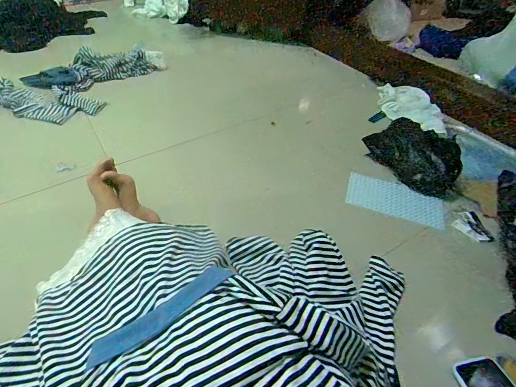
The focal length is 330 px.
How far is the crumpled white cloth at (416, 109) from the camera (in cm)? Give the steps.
Edge pixels: (377, 88), (446, 134)
Actual size ≈ 29.7 cm
Size in the image = sqrt((446 - 377)^2 + (134 - 88)^2) = 83 px
Depth = focal length * actual size / size in the image = 330 * 29.7 / 83 = 118.1 cm
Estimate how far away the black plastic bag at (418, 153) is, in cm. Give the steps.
Edge pixels: (362, 139), (458, 180)
Actual size ≈ 28.8 cm
Size in the image = sqrt((458 - 362)^2 + (180 - 139)^2) = 104 px
Depth = focal length * actual size / size in the image = 330 * 28.8 / 104 = 91.4 cm
